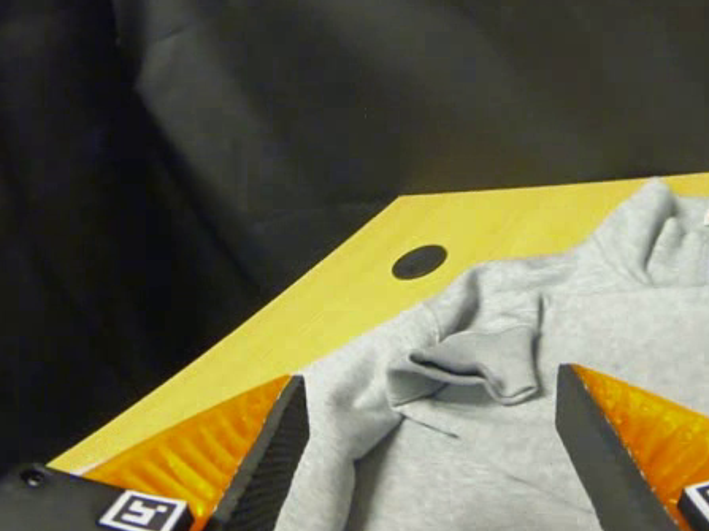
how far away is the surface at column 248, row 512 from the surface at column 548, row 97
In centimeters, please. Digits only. 45.4
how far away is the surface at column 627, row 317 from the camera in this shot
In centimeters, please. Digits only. 28.6
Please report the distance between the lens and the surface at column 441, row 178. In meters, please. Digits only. 0.595
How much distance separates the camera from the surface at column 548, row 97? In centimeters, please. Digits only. 42.7
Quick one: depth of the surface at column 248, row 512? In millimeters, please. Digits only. 97
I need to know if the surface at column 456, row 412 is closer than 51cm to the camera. Yes
